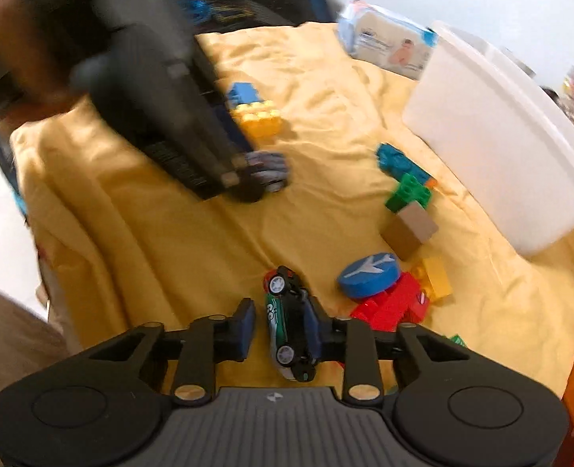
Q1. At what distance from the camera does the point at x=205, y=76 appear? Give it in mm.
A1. The point at x=205, y=76 has a depth from the camera of 159 millimeters.

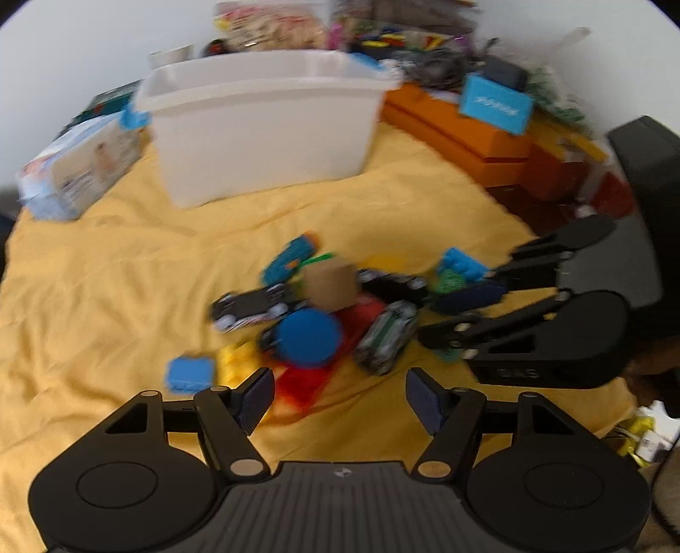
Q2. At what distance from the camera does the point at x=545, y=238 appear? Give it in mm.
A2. The point at x=545, y=238 has a depth from the camera of 184 millimeters.

